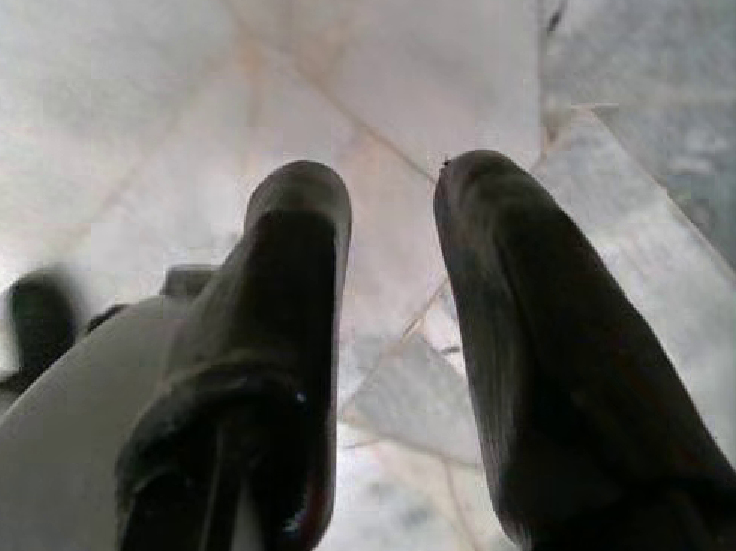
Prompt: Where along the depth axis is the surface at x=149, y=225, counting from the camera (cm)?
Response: Close to 62.8 centimeters.

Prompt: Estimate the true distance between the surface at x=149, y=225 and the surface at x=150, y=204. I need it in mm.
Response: Somewhere around 22 millimeters.

